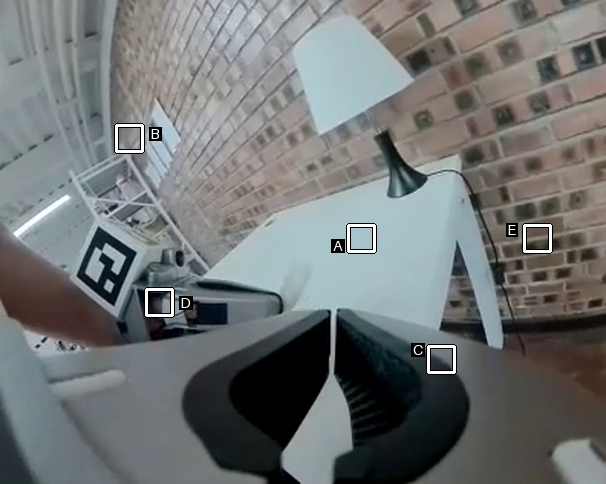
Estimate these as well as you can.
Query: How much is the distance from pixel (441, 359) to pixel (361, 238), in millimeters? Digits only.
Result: 377
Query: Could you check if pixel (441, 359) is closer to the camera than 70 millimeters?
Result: yes
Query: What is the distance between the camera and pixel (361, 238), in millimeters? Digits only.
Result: 419
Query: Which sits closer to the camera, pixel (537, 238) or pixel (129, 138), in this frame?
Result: pixel (537, 238)
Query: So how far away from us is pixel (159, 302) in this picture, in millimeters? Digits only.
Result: 192
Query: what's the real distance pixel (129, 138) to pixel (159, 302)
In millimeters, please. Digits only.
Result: 2531
